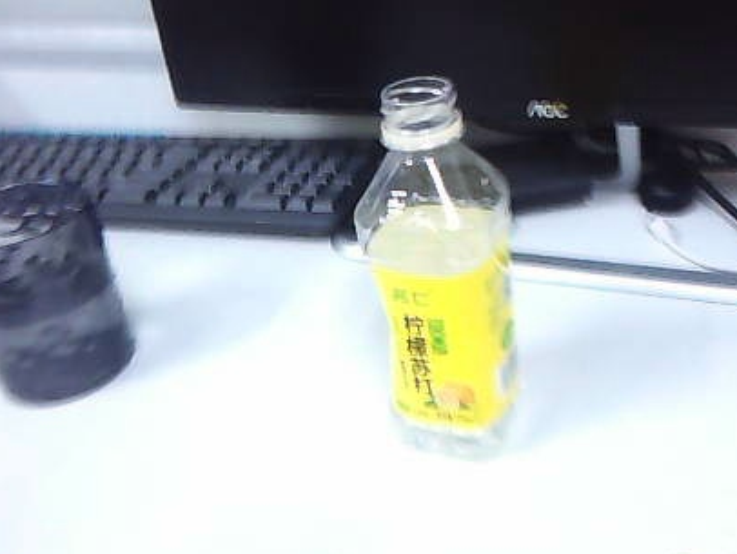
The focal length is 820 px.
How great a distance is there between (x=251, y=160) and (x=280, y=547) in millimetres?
365

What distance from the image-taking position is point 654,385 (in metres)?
0.408

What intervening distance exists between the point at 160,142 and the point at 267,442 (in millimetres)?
375

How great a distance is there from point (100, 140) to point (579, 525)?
54.8 cm

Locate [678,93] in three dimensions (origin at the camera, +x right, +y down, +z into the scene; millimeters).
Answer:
(176, -105, 458)

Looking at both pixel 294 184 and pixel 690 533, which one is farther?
pixel 294 184

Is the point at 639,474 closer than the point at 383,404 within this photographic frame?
Yes

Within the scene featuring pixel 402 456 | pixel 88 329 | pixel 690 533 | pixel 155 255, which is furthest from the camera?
pixel 155 255

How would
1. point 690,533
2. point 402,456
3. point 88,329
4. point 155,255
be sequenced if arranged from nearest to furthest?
point 690,533
point 402,456
point 88,329
point 155,255

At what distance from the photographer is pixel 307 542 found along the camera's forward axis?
0.355 meters

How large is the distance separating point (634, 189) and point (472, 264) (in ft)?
0.950

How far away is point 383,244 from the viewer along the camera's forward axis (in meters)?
0.332

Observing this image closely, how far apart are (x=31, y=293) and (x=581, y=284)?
0.302m

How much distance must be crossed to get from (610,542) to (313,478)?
0.444 ft

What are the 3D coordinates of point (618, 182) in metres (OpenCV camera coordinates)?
(0.177, -0.067, 0.573)

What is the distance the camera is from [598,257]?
514 mm

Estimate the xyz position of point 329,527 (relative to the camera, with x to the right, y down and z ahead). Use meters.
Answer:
(-0.016, 0.107, 0.360)

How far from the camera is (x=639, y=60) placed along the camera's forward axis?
17.98 inches

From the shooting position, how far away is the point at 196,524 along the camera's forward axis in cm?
37.3

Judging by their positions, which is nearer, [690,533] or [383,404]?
[690,533]

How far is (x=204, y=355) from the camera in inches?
18.93

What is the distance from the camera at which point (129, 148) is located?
704 mm

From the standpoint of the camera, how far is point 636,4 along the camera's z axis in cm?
44.1
